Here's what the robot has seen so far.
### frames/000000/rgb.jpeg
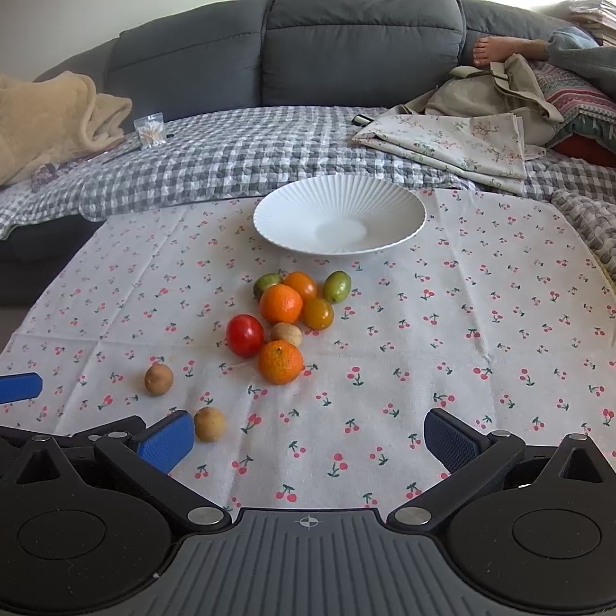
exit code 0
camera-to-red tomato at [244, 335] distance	30.5 centimeters
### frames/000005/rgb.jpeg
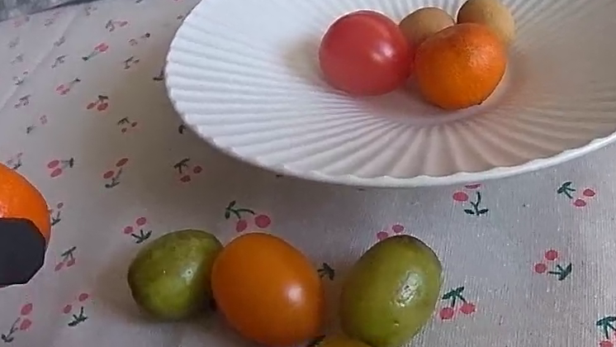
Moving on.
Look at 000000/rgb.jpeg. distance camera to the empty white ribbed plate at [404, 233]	39.0 centimeters
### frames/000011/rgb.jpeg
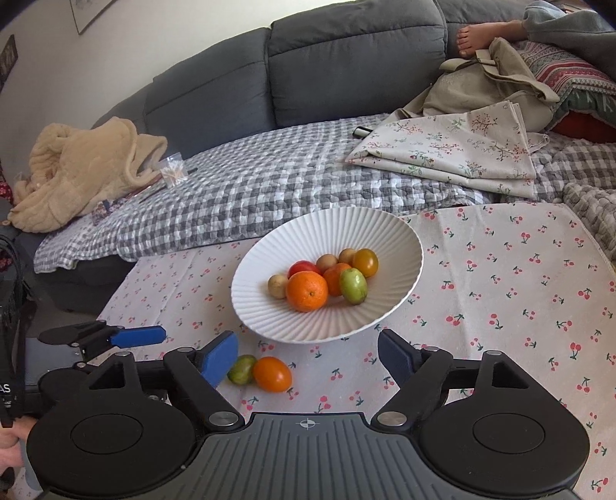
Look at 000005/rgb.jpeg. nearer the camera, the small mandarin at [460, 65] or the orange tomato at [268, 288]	the orange tomato
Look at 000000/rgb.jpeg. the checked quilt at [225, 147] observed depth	57.9 centimeters
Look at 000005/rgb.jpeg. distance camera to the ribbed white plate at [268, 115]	22.6 centimeters
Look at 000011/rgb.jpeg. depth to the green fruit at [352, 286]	27.1 centimeters
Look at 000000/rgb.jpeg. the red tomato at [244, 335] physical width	3.5 centimeters
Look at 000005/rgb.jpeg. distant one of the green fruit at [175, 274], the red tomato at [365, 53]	the red tomato
